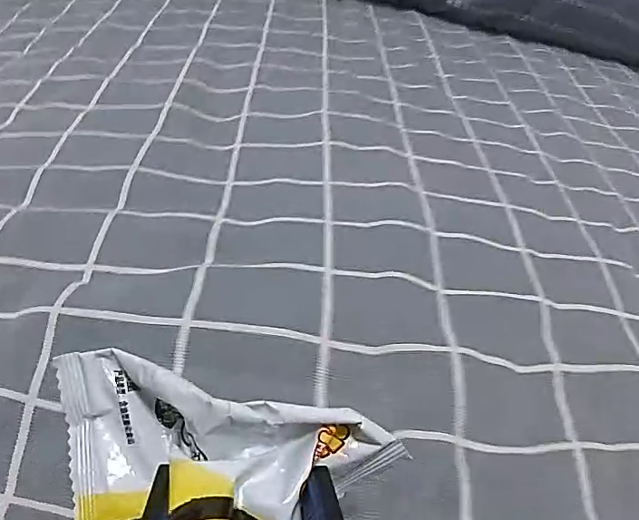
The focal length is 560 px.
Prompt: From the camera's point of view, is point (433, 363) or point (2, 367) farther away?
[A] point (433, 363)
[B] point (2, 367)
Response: A

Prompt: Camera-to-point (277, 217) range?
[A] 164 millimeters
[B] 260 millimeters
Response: B

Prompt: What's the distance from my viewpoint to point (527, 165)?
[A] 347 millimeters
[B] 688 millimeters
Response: A

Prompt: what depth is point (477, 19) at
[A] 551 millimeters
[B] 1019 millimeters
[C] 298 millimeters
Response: A

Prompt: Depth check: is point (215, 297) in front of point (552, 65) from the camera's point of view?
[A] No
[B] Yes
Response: B

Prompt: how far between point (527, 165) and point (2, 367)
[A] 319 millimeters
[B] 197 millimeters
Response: A

